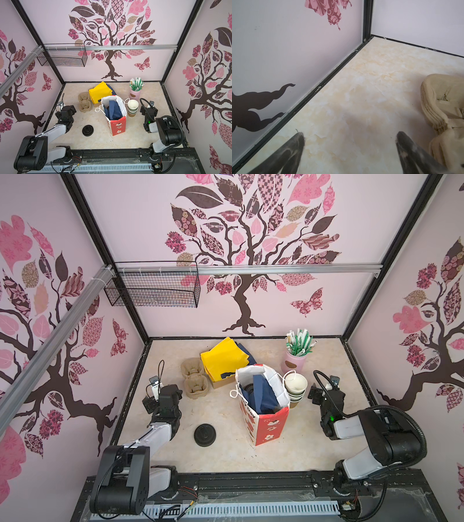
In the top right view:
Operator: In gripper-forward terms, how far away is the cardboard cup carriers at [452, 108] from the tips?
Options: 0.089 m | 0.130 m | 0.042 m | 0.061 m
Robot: 0.089 m
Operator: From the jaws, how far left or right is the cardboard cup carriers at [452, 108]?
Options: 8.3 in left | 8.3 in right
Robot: 8.3 in right
